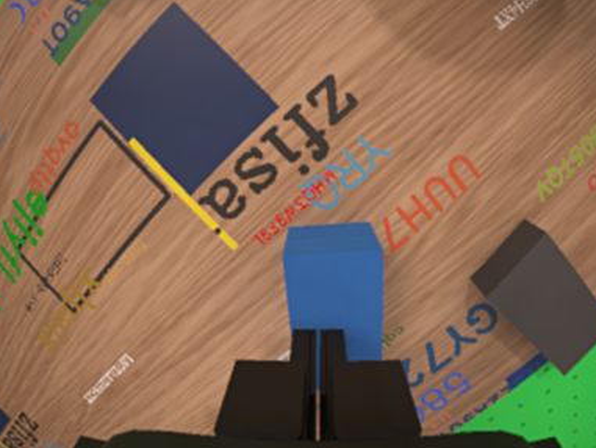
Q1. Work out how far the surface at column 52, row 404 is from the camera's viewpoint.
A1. 18.5 cm

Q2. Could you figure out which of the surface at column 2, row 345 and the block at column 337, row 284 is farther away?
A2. the surface at column 2, row 345

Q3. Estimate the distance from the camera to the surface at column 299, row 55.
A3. 12.9 cm

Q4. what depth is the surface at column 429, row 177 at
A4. 13.9 cm

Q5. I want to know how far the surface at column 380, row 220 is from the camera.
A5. 14.4 cm

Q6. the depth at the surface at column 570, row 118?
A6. 12.8 cm

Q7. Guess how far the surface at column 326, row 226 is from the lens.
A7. 14.3 cm

